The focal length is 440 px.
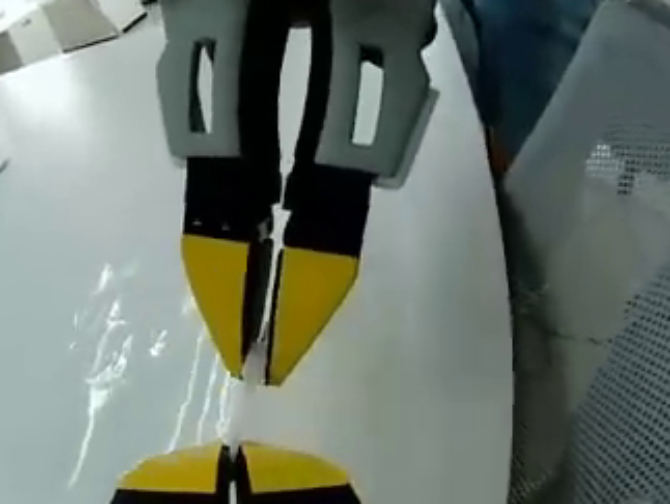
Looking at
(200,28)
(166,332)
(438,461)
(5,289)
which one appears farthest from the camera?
(5,289)

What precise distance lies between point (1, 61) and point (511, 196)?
11.770ft

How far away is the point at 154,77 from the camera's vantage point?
1.934ft

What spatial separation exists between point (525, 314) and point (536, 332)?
16 millimetres

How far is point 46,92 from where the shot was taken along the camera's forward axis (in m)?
0.675

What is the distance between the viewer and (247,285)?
133 mm

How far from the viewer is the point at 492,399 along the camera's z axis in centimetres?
21.2

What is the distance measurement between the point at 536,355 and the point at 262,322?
17.4 centimetres

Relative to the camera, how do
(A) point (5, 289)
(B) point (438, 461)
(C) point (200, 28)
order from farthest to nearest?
(A) point (5, 289) → (B) point (438, 461) → (C) point (200, 28)

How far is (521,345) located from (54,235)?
39.2 centimetres

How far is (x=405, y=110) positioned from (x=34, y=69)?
1134 mm

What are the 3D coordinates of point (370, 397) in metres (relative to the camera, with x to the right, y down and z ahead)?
(0.021, 0.075, 0.222)

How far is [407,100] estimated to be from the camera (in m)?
0.114

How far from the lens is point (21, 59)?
2.458 metres

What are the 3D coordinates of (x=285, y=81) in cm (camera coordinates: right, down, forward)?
(-5.2, -20.0, 49.3)

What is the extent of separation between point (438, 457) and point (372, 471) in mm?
33

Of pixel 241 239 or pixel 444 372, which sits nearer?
pixel 241 239

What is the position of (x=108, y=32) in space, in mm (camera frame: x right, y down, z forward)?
(-2143, -2234, 3594)

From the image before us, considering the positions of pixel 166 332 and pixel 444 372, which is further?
pixel 166 332

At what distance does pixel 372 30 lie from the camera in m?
0.109

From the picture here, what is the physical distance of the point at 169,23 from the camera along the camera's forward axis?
4.40 inches

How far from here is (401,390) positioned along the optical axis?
0.729ft

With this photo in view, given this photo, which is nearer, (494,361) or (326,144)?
(326,144)
